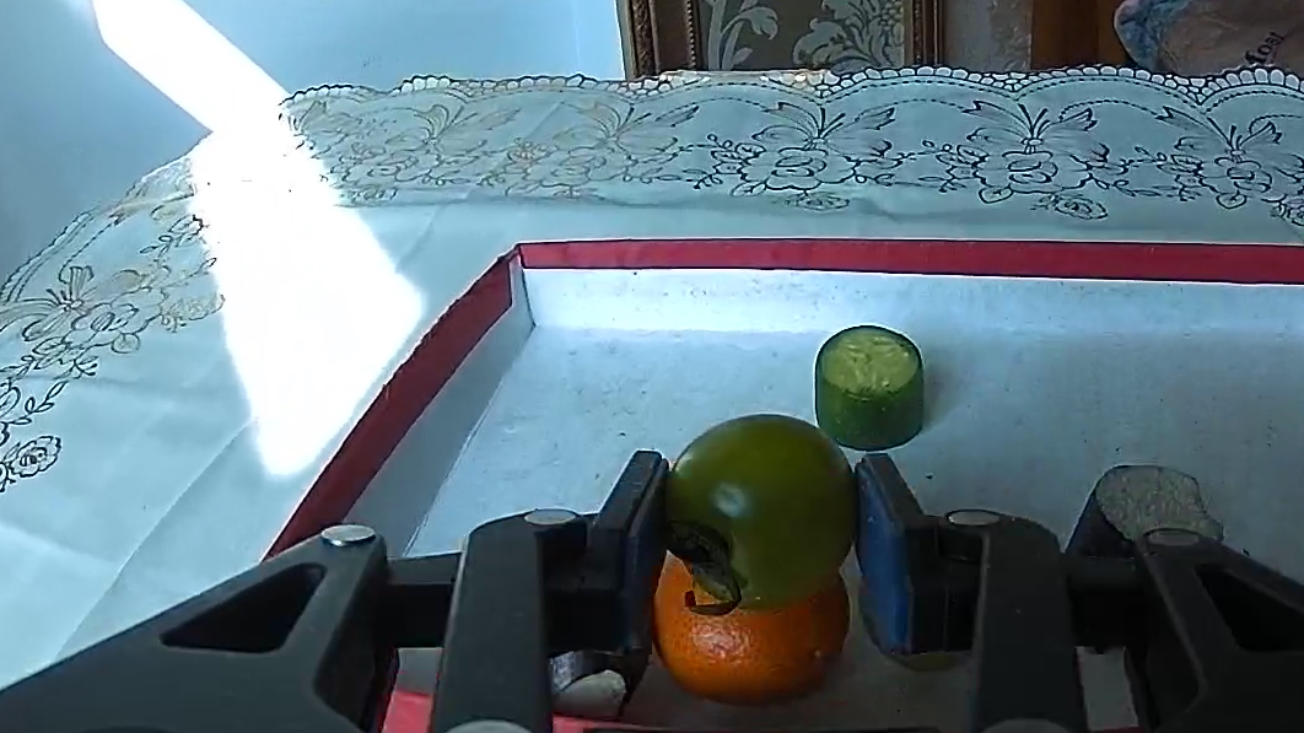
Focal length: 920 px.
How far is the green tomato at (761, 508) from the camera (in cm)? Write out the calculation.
Actual size ≈ 3.2 cm
Endpoints: (749, 417), (774, 605)
Size in the image = sqrt((774 - 749)^2 + (605 - 417)^2) = 190 px
Distance = focal length * actual size / size in the image = 920 * 3.2 / 190 = 15.5 cm
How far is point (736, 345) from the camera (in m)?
0.319
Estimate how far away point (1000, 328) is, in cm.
31.4
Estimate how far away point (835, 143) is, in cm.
50.2
